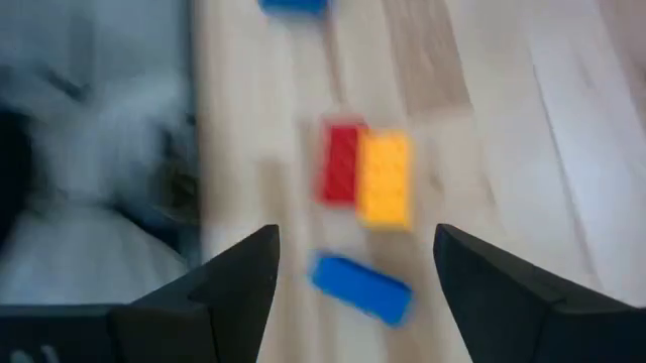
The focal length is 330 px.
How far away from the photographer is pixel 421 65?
251mm

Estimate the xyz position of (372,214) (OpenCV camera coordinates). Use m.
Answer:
(0.031, 0.021, 0.224)

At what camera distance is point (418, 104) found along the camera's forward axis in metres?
0.247

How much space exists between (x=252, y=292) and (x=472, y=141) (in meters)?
0.200

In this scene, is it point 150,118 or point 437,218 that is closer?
point 437,218

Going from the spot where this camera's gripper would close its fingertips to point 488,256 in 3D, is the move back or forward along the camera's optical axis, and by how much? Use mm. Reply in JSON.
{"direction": "back", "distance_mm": 29}

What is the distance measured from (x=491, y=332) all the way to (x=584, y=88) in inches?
8.20

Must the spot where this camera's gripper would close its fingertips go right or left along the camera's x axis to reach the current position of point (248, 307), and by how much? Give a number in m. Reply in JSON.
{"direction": "left", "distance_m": 0.029}

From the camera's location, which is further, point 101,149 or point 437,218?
point 101,149

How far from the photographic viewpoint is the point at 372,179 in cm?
22.8

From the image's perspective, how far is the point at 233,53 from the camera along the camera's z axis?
32.4cm

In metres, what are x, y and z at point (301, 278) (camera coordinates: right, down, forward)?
(-0.021, 0.076, 0.260)

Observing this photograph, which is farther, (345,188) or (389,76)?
(389,76)

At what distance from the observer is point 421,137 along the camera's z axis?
0.796 ft

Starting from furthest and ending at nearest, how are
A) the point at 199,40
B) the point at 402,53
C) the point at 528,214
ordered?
the point at 199,40 > the point at 402,53 > the point at 528,214

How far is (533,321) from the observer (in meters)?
0.062

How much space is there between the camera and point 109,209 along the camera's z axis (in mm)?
356

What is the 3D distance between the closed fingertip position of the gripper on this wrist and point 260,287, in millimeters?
38

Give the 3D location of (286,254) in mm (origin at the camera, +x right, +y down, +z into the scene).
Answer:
(-34, 59, 268)

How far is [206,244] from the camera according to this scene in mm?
298

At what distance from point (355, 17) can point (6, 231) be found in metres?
0.451

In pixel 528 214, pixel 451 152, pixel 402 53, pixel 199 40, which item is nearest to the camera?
pixel 528 214

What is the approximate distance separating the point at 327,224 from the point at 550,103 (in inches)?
6.94

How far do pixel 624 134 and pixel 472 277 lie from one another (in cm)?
19.2

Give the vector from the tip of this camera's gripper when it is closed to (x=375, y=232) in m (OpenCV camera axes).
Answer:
(0.026, 0.018, 0.135)

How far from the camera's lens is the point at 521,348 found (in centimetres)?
6.5

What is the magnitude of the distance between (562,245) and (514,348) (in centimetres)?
17.0
